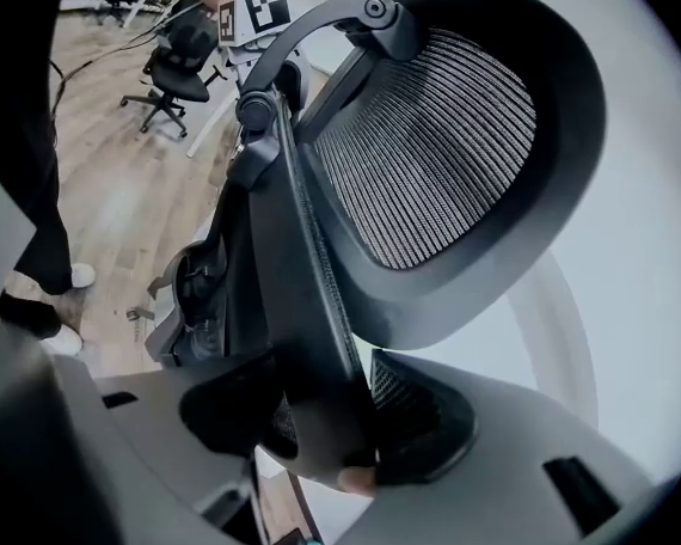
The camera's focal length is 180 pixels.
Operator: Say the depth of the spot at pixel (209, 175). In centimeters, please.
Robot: 119.7 cm
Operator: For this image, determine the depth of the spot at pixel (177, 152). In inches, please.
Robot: 37.0 in
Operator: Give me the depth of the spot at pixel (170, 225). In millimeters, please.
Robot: 811 mm
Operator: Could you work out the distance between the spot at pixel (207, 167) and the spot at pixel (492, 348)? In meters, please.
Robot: 2.202 m
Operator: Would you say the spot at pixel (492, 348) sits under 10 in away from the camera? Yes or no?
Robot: no
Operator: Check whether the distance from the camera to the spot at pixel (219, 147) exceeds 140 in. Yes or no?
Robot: no
